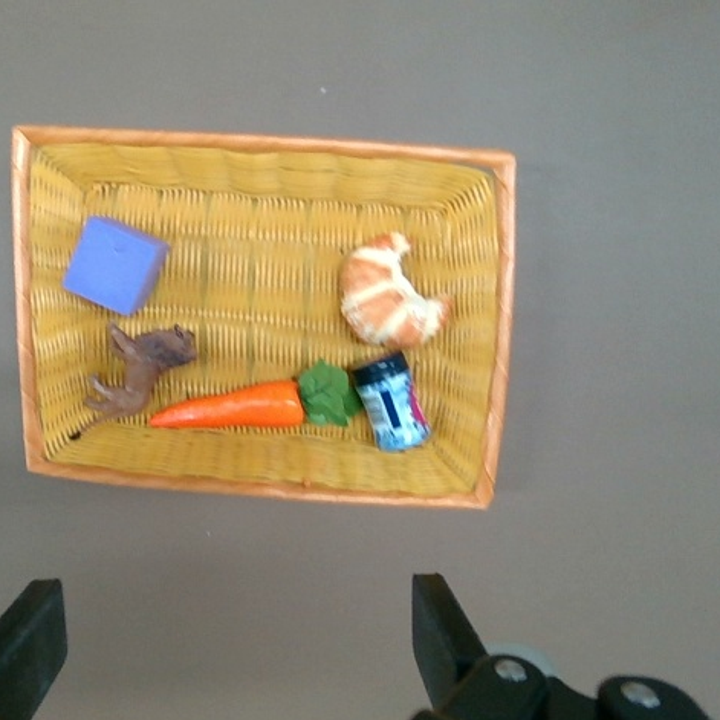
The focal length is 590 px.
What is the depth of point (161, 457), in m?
0.51
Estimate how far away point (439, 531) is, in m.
0.55
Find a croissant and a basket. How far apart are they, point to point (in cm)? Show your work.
Croissant: at (387, 314), depth ~ 48.5 cm
Basket: at (262, 214), depth ~ 52.0 cm
Difference in the image plane ~ 13.8 cm
Depth difference = 52.0 - 48.5 = 3.5 cm
Straight-line distance = sqrt(difference in the image plane**2 + depth difference**2) = sqrt(13.8**2 + 3.5**2) = 14.2 cm
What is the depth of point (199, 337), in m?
0.54
